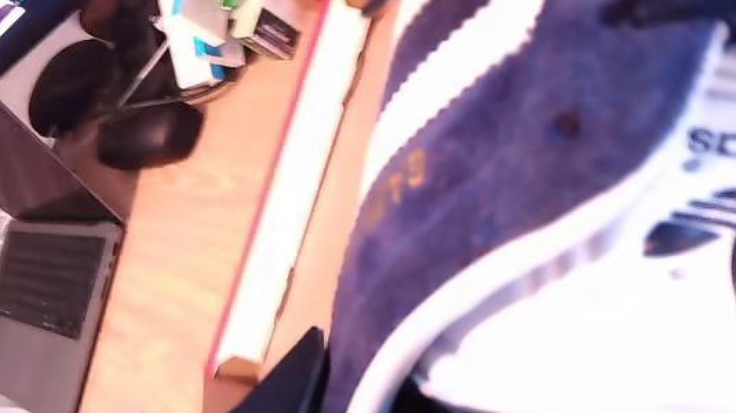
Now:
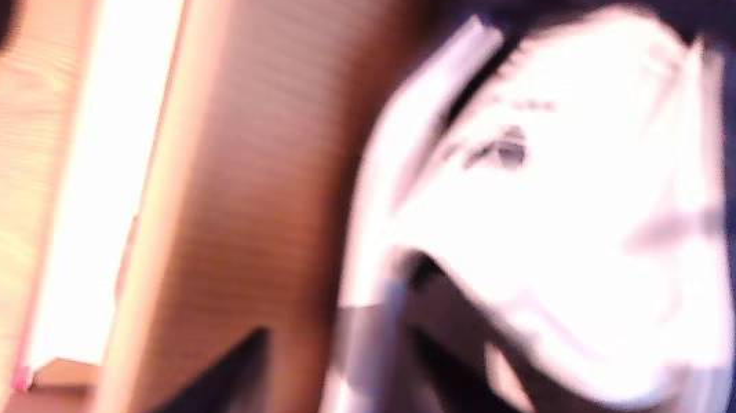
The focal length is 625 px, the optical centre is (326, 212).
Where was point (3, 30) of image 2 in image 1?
[190, 145]
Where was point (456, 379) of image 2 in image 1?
on the gripper
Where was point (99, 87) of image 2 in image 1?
[279, 189]
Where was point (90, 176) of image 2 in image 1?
[267, 243]
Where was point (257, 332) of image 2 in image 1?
on the gripper
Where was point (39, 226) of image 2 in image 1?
[210, 278]
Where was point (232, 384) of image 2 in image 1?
on the gripper
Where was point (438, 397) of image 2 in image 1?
on the gripper
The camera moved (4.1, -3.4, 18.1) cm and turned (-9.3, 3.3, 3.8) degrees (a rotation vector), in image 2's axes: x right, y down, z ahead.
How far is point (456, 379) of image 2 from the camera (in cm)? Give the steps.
Same point in image 1: it moves with the camera, so can't triangulate
Estimated depth ≈ 10.6 cm
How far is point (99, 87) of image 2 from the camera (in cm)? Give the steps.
Same point in image 1: (279, 189)
Lens distortion: small
With the camera's turn undone = (279, 189) rotated by (9.3, -3.3, -3.8) degrees = (236, 90)
Disparity in x = 236 − 99 = 137 px
Pixels from centre = 236 − 326 = -90 px
Depth = (focal length × move right − pixels from centre × move ahead) / disparity = (625 × 4.1 − (-90) × 18.1) / 137 = (2562.5 − (-1629)) / 137 = 4191.5 / 137 = 30.6 cm
